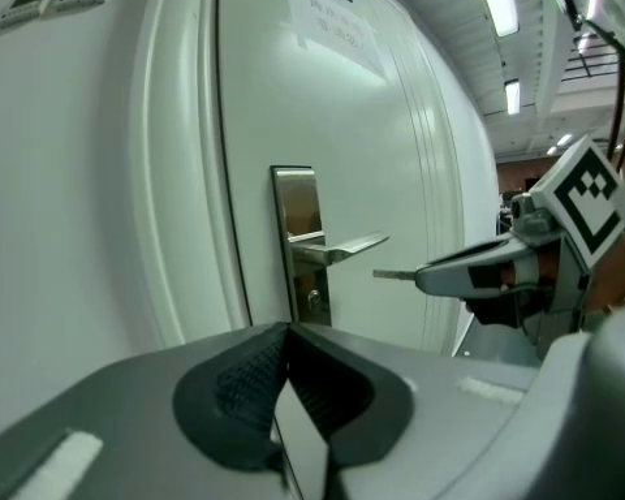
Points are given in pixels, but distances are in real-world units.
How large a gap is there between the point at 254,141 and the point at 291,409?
428 mm

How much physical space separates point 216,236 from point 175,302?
0.086 metres

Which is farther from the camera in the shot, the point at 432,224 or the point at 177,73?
the point at 432,224

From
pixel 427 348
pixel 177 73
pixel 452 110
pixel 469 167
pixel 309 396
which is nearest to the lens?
pixel 309 396

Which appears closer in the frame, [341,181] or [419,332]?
[341,181]

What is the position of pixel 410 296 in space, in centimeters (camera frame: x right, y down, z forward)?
(27.4, 13.1, 52.6)

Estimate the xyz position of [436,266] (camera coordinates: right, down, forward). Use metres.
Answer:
(0.113, 0.016, 0.167)

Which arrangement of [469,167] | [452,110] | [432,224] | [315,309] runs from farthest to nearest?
[469,167] > [452,110] > [432,224] > [315,309]

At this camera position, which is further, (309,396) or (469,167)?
(469,167)

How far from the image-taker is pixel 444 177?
66.6 centimetres

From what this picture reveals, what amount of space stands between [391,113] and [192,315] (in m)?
0.584

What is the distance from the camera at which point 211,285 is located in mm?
205

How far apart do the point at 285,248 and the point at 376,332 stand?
1.039ft

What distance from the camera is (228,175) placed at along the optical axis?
0.686ft

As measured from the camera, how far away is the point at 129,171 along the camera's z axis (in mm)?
129

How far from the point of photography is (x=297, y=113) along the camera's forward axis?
10.12 inches

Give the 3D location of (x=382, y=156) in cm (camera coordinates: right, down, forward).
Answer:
(15.7, -20.2, 39.7)

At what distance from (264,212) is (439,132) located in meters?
0.825

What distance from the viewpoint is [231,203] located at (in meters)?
0.217

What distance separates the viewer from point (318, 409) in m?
0.087

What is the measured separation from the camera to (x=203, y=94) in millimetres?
174

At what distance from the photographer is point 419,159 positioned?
524 mm

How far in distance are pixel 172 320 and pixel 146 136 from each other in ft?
0.625
